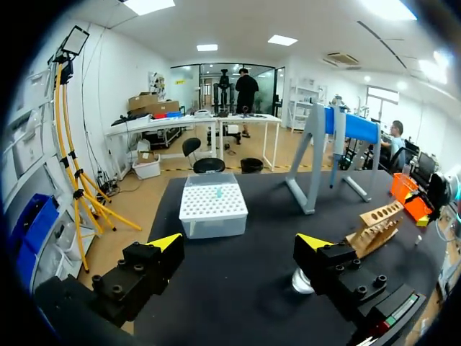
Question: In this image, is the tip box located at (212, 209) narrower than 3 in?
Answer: no

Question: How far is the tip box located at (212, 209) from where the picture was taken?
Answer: The distance between the lens and the tip box located at (212, 209) is 11.2 in.

